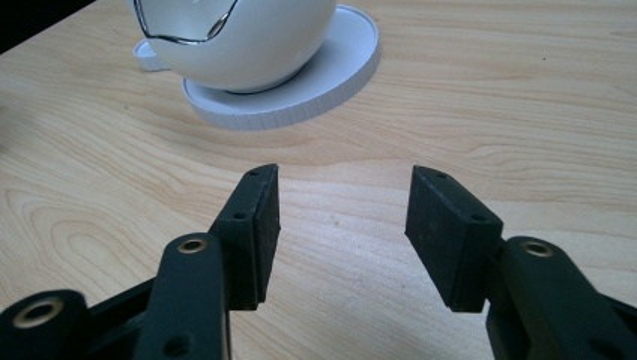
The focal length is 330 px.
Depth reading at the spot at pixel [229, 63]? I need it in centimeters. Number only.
19.4

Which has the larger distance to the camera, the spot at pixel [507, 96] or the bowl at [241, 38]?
spot at pixel [507, 96]

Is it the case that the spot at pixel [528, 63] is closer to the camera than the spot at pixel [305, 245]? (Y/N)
N

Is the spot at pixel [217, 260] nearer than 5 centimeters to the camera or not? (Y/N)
N

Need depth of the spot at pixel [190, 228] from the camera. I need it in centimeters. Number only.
19.0

